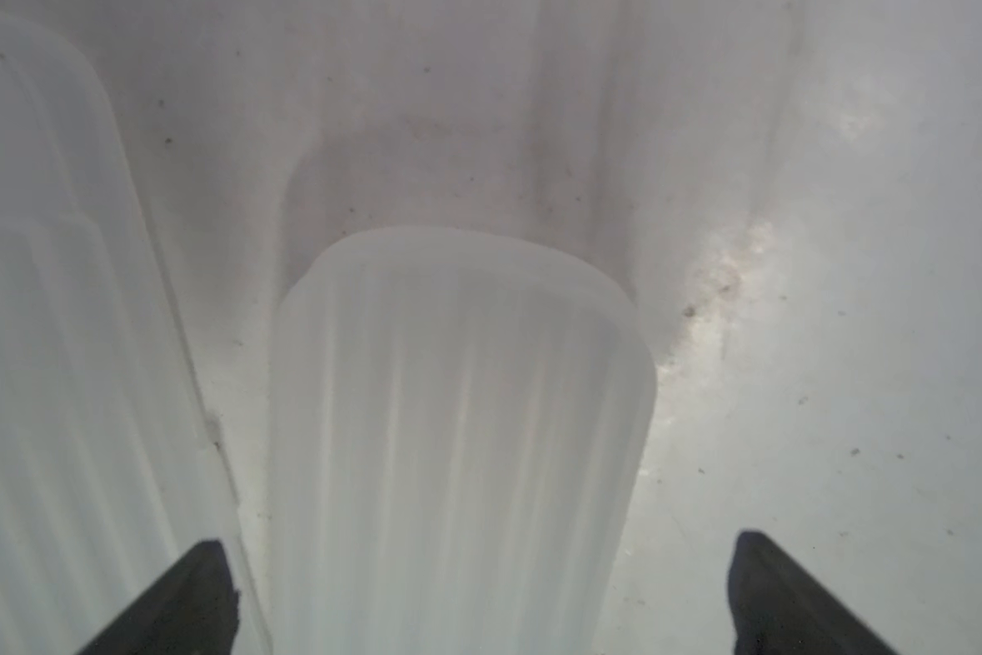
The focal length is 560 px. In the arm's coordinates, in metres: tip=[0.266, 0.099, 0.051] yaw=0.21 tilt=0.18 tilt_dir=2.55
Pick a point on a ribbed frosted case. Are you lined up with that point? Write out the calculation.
Ribbed frosted case: pixel (465, 372)
Going straight down, the gripper lands at: (499, 416)
Offset right in the image ~ -0.008 m
Offset up in the image ~ 0.011 m
Image right, in the arm's axes = (cos(yaw), sin(yaw)) = (cos(0.21), sin(0.21)) = (0.978, 0.208)
Image up, in the arm's axes = (-sin(yaw), cos(yaw)) = (-0.208, 0.978)
Move = offset right * image right + offset up * image up = -0.008 * (0.978, 0.208) + 0.011 * (-0.208, 0.978) = (-0.010, 0.009) m
New position = tip + move = (0.266, 0.099) + (-0.010, 0.009) = (0.256, 0.108) m
Distance to move = sqrt((-0.010)**2 + 0.009**2) = 0.013 m
Lined up (within 0.02 m)? 0.013 < 0.02, so yes
